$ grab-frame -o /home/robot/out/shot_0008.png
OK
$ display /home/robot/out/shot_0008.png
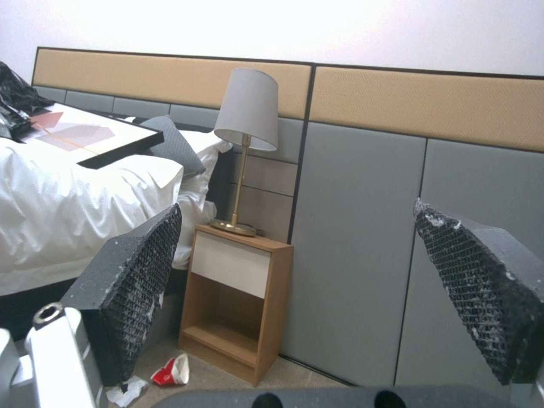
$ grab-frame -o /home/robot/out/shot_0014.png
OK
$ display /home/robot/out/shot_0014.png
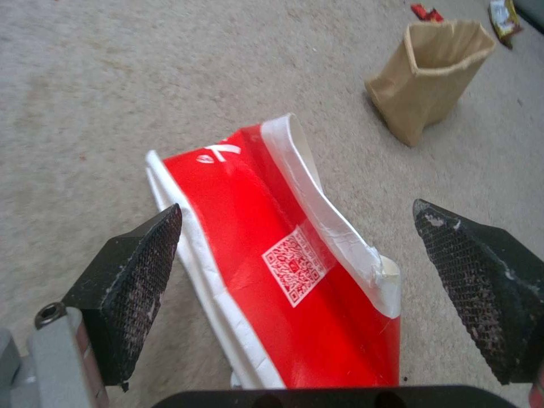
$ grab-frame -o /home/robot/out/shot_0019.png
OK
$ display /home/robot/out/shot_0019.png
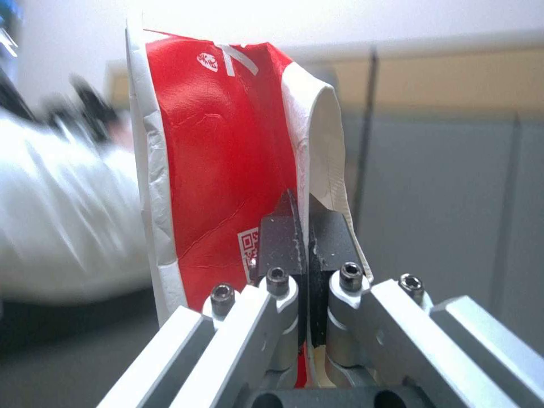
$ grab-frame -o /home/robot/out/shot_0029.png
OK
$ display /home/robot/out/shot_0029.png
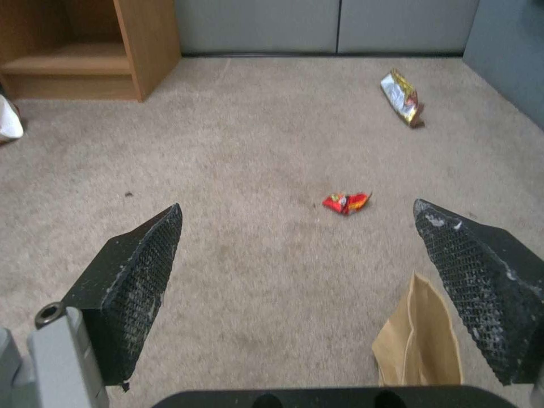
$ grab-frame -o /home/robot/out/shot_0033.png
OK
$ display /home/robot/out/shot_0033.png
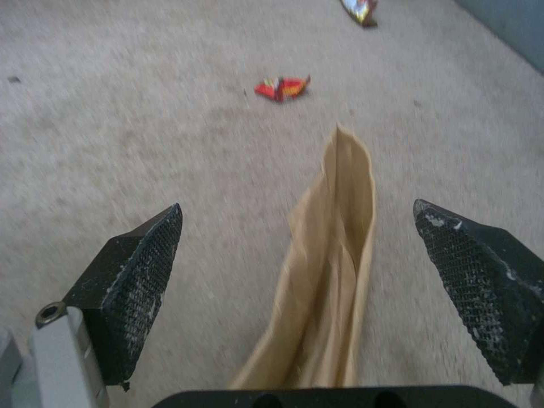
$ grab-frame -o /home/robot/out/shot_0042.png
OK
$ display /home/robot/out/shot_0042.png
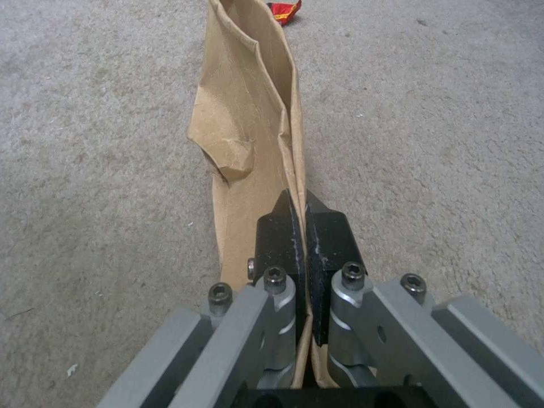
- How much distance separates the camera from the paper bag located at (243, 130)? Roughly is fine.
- Roughly 0.2 m.
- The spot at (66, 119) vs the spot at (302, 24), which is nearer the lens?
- Should be the spot at (66, 119).
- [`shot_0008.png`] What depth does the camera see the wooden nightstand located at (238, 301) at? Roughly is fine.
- It's 1.5 m away.
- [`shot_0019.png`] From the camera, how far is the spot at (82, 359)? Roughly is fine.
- 0.7 m from the camera.
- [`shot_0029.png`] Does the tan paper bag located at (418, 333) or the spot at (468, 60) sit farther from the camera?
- The spot at (468, 60) is the farther one.
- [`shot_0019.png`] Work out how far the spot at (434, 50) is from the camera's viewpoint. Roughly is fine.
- I'd estimate 1.2 m.
